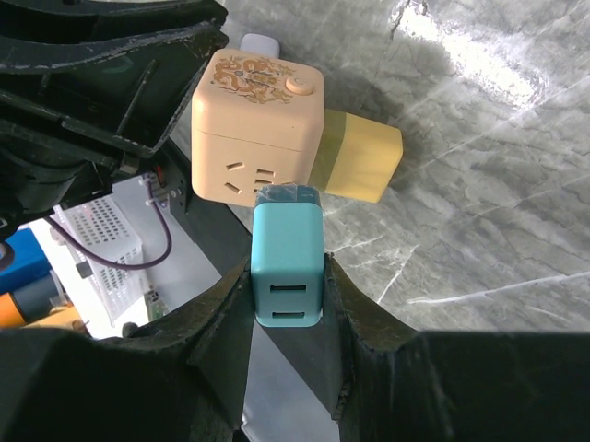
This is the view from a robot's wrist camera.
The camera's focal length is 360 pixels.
<question>What's the depth of the tan block at (x=359, y=166) in this frame?</question>
<answer>183 mm.</answer>
<question>How far does the point at (x=525, y=100) lie from the point of view of this shot?</question>
<answer>149 mm.</answer>
<question>Estimate the distance from the camera to the point at (x=214, y=269).</question>
<answer>496 mm.</answer>
<question>When you look at this picture and think about how far things are from the camera, which would you say is nearer, the teal plug at (x=288, y=262) or the point at (x=361, y=86)?</question>
<answer>The teal plug at (x=288, y=262).</answer>
<question>Depth estimate for the point at (x=359, y=52), please.</question>
<answer>198 mm.</answer>
